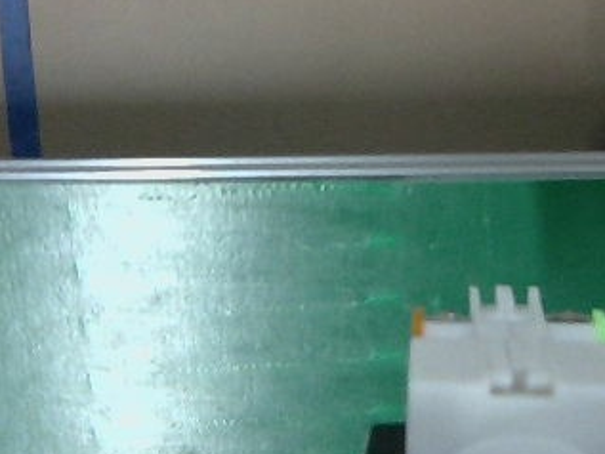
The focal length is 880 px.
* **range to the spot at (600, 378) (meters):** 0.133
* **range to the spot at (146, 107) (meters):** 0.286
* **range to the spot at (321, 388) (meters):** 0.233
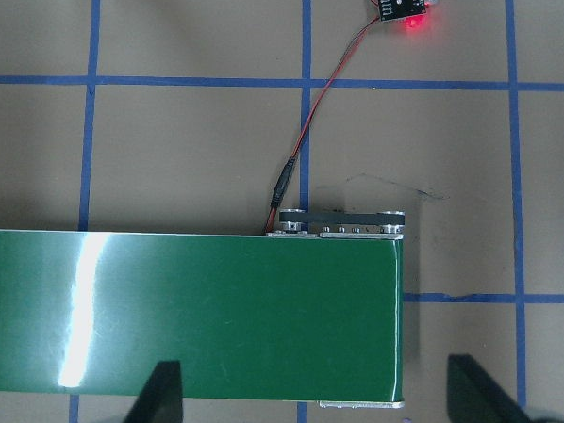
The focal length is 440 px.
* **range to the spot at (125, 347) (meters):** 0.411
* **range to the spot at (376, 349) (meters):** 0.406
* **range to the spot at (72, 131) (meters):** 0.483
